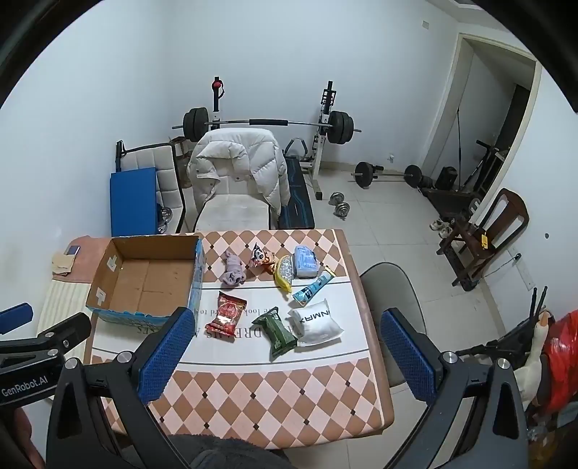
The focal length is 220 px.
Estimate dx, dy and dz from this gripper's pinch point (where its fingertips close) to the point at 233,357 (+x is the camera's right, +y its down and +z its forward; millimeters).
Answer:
(-139, 251, 373)

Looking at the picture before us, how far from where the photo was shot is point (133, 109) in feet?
3.35

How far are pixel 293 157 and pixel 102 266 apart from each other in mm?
2140

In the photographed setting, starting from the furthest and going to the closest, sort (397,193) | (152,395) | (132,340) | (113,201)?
(397,193) > (113,201) > (132,340) > (152,395)

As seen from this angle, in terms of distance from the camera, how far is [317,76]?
168.7cm

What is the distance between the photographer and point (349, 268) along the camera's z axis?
0.72 m

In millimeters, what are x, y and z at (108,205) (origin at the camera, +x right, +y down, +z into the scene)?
(-1033, -223, 963)

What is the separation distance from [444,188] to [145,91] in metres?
3.70

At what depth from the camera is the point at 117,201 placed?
3.225 feet

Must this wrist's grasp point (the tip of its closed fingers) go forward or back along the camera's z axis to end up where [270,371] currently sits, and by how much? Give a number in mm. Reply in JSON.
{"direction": "forward", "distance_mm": 359}

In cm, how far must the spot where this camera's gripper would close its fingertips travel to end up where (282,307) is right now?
50.2

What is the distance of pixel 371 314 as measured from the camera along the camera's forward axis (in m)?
0.61

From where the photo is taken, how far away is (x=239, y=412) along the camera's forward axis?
1.340ft

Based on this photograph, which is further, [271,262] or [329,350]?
[271,262]

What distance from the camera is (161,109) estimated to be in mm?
1449

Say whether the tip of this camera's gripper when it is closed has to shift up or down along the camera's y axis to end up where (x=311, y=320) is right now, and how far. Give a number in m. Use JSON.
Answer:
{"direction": "down", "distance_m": 0.154}

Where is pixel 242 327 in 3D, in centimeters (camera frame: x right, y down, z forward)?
(-11.9, 22.3, 55.9)

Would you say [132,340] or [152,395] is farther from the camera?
[132,340]

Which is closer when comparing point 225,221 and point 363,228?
point 225,221

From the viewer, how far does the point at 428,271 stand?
1.66 meters

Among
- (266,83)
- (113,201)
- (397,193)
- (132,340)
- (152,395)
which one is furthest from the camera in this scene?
(397,193)

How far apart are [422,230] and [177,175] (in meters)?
2.25

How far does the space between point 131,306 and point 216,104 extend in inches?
69.21

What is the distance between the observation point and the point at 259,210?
1307 mm

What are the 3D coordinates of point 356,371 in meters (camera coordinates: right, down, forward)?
(0.181, 0.335, 0.499)

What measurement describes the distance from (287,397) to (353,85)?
2.48 meters

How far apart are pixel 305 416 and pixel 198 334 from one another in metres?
0.35
